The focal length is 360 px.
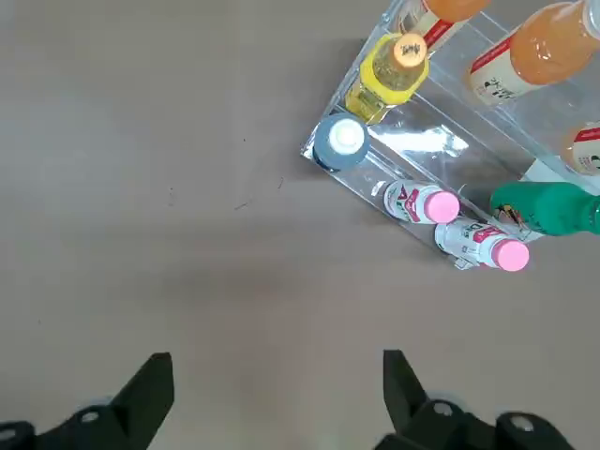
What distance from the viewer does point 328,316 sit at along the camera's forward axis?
0.67 meters

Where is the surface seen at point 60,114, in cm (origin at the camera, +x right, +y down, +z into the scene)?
(-41.9, -19.5, 62.7)

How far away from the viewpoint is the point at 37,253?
659 millimetres

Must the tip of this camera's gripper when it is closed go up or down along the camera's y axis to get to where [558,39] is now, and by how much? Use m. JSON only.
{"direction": "up", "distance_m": 0.200}

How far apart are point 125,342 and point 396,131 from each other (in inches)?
24.17

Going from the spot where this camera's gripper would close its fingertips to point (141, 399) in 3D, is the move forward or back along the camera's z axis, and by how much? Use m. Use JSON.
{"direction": "back", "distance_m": 0.044}

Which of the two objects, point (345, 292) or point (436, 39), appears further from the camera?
point (345, 292)

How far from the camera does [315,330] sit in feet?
2.21

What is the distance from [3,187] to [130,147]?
9.60 inches

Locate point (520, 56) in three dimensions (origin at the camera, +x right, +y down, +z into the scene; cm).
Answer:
(19.2, -14.9, 31.5)

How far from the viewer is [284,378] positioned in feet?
2.25

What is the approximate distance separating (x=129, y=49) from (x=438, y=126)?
52.5 centimetres

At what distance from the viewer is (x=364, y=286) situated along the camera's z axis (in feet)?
2.18

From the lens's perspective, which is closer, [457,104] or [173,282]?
[457,104]

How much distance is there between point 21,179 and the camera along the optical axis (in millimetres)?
642

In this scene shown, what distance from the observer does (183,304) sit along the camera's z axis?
2.195ft

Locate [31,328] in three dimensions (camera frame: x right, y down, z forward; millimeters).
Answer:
(-508, 192, 678)

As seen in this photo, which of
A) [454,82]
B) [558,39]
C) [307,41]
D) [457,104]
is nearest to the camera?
[558,39]

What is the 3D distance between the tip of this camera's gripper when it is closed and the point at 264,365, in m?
0.57

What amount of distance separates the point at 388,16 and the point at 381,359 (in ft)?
1.84

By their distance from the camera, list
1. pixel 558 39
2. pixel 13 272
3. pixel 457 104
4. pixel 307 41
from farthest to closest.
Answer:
pixel 13 272
pixel 307 41
pixel 457 104
pixel 558 39

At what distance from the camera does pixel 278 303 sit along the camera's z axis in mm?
668

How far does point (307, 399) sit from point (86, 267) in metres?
0.48

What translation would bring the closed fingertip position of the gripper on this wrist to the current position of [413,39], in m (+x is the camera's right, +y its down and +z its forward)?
(0.105, -0.215, 0.154)

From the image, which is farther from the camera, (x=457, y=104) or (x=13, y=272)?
(x=13, y=272)

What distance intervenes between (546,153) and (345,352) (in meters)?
0.46

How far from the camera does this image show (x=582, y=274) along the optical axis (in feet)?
2.15
